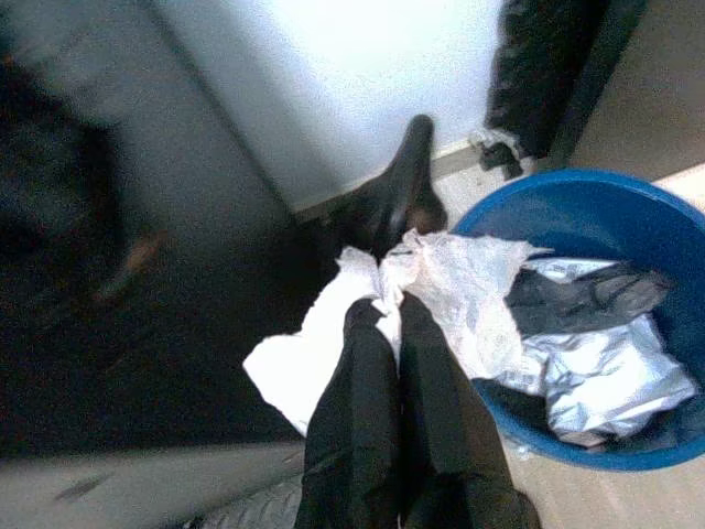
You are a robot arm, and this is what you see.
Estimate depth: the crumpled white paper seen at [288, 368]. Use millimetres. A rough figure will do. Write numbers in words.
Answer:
One hundred twenty-three millimetres.
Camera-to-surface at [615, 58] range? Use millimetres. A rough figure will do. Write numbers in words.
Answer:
Four hundred sixty-four millimetres.
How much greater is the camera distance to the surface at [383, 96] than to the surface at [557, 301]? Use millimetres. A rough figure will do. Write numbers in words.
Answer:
One hundred seventy-one millimetres.
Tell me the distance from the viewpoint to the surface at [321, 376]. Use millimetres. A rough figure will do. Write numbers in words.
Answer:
One hundred twenty millimetres.
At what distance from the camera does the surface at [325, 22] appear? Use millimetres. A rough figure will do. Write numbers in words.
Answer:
Five hundred eight millimetres.
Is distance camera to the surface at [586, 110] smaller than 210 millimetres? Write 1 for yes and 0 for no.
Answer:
0
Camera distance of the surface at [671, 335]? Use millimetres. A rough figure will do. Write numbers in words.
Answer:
Four hundred ninety-eight millimetres.
